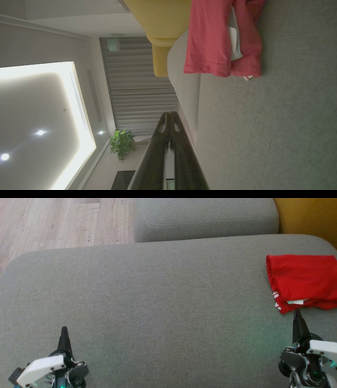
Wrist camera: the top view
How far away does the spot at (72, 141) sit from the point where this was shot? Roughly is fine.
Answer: 108 inches, roughly.
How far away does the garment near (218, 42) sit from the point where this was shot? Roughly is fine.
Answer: 6 inches, roughly.
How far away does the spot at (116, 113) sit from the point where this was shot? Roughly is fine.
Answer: 159 inches, roughly.
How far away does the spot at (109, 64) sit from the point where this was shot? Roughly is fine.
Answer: 138 inches, roughly.
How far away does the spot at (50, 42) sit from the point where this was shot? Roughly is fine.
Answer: 83 inches, roughly.
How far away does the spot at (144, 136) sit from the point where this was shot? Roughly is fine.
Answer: 171 inches, roughly.
